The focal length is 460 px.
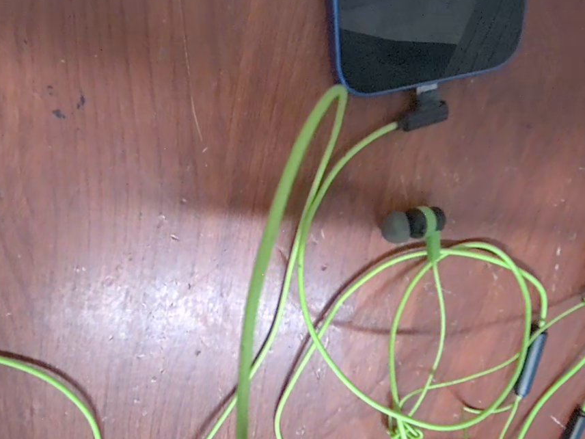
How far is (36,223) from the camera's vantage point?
0.16 meters

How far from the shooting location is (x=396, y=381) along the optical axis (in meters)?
0.23

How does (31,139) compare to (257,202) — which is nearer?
(31,139)

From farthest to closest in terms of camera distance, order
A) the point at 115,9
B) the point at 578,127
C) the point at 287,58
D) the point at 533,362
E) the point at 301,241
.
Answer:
the point at 533,362, the point at 578,127, the point at 301,241, the point at 287,58, the point at 115,9

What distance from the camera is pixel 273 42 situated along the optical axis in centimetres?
16.2

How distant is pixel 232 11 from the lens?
154 millimetres

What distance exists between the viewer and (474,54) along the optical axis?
7.04 inches

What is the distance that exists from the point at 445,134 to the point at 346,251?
0.196 ft

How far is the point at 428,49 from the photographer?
0.569ft

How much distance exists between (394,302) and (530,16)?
12.1cm

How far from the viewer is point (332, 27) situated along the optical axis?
16.2cm

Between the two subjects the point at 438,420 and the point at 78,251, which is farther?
the point at 438,420

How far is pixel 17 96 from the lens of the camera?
5.65 inches

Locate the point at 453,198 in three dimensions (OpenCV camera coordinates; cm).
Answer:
(6.7, -0.8, 20.5)

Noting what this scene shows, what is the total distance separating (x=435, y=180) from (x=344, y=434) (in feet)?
0.41

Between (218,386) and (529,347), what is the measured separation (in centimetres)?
15.7

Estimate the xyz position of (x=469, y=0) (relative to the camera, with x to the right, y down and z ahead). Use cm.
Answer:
(6.2, -7.4, 17.2)
